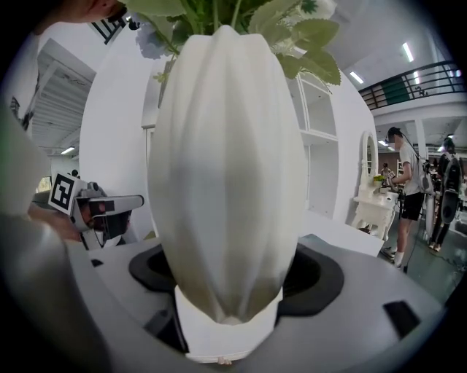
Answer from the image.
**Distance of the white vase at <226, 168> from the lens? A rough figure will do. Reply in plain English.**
Measured from the camera, the white vase at <226, 168> is 7 centimetres away.

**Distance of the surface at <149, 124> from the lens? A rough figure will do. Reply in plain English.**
Measured from the camera, the surface at <149, 124> is 32 centimetres away.

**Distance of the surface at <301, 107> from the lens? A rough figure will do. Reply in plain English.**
Measured from the camera, the surface at <301, 107> is 46 centimetres away.

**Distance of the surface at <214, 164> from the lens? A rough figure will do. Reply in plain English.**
Measured from the camera, the surface at <214, 164> is 7 centimetres away.

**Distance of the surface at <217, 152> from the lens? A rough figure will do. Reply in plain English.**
Measured from the camera, the surface at <217, 152> is 7 centimetres away.

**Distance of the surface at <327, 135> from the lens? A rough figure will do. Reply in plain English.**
Measured from the camera, the surface at <327, 135> is 51 centimetres away.

